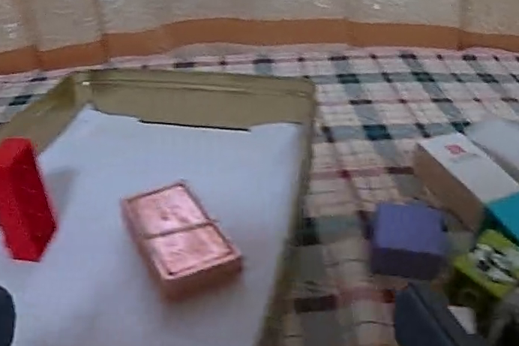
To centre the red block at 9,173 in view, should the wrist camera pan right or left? left
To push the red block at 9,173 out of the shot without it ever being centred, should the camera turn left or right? right
